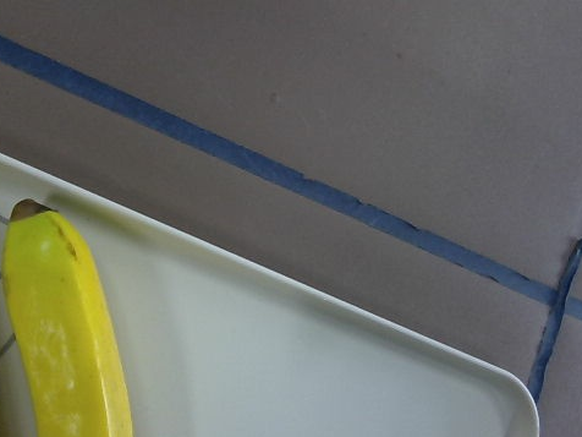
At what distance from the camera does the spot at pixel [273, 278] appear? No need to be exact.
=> About 26 cm.
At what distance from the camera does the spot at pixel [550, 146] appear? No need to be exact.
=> About 33 cm.
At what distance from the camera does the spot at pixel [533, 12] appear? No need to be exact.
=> About 32 cm.
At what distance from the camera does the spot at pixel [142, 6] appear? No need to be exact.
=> About 25 cm.
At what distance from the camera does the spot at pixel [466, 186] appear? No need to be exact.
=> About 31 cm.
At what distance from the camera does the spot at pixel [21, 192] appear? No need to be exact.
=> About 23 cm.
